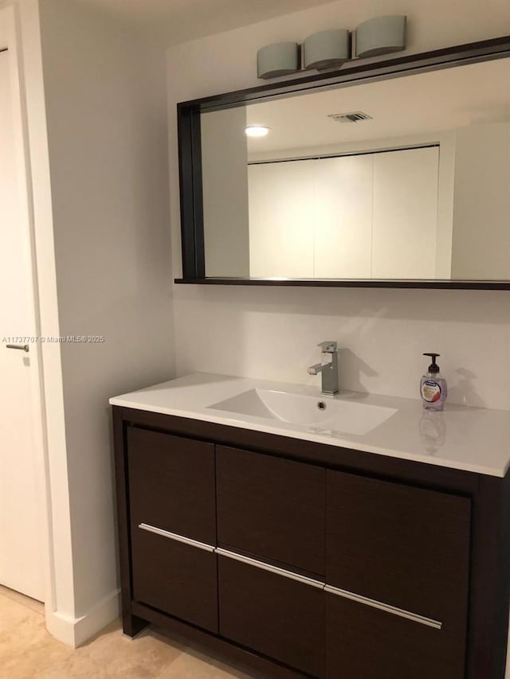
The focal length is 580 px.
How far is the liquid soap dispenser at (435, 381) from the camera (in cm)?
178.8
